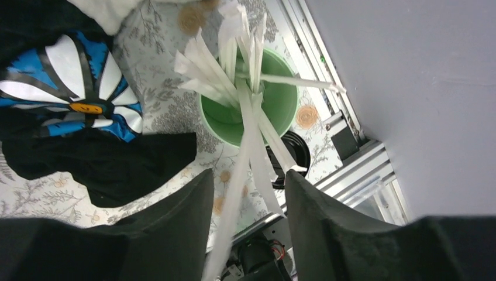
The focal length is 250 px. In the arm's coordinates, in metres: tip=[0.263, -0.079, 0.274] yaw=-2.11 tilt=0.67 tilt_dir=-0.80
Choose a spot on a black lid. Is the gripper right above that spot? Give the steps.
Black lid: at (295, 143)
Where the gripper would land: (224, 128)
Error right in the picture ≈ 0.111 m
Error up in the picture ≈ -0.037 m
Picture right, in the arm's axes = (cos(yaw), sin(yaw)) = (cos(-2.11), sin(-2.11)) = (-0.513, -0.858)
Picture up, in the arm's axes = (-sin(yaw), cos(yaw)) = (0.858, -0.513)
Move = error right * picture right + error up * picture up = 0.111 * (-0.513, -0.858) + (-0.037) * (0.858, -0.513) = (-0.089, -0.076) m
Target = tip + move = (0.263, -0.079) + (-0.089, -0.076) = (0.174, -0.155) m
Length of the move = sqrt((-0.089)^2 + (-0.076)^2) = 0.117 m
Lined up (within 0.02 m)? 0.117 >= 0.02, so no
